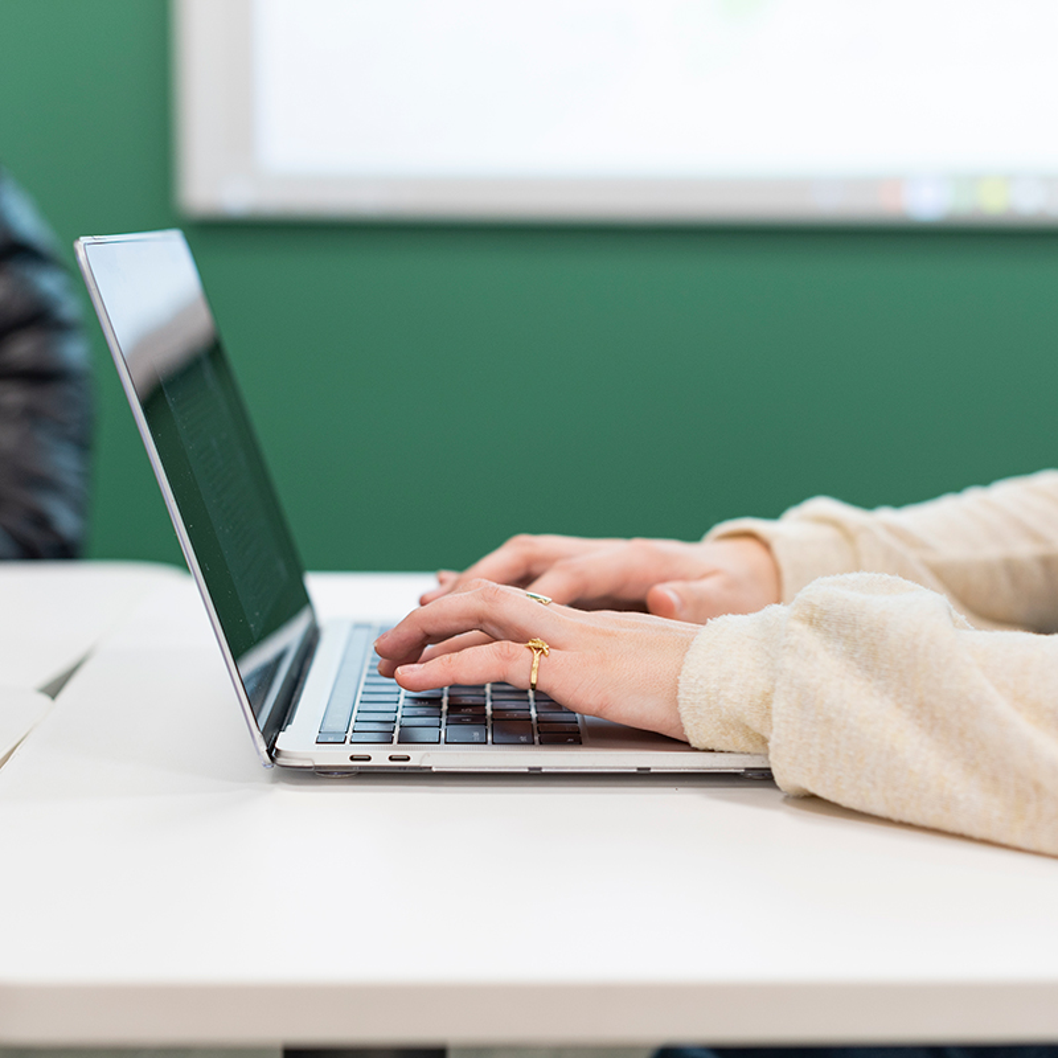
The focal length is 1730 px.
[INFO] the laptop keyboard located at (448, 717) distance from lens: 66 centimeters
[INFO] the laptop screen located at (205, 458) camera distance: 68 centimeters
